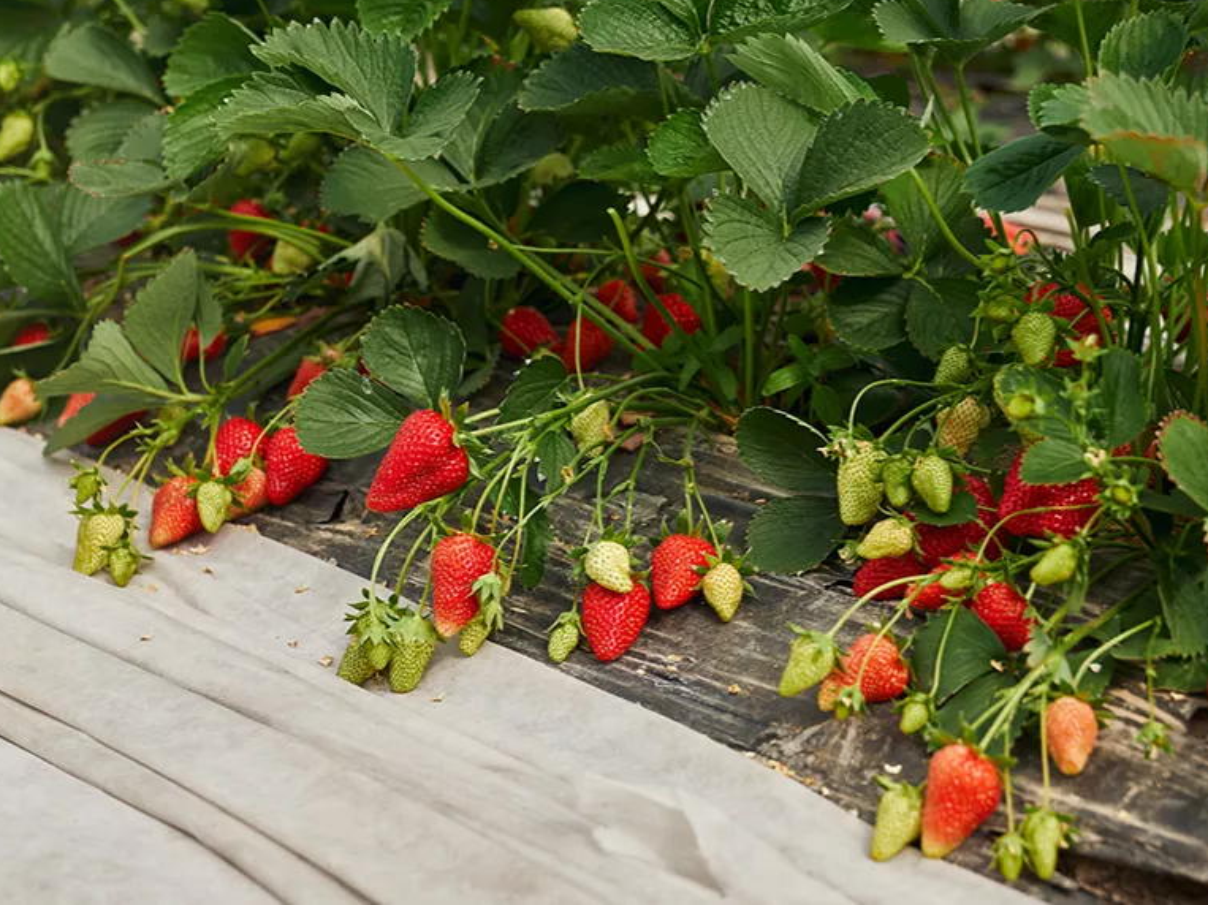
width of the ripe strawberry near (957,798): 0.026 m
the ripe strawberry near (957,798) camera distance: 0.802 m
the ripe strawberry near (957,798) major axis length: 0.041 m
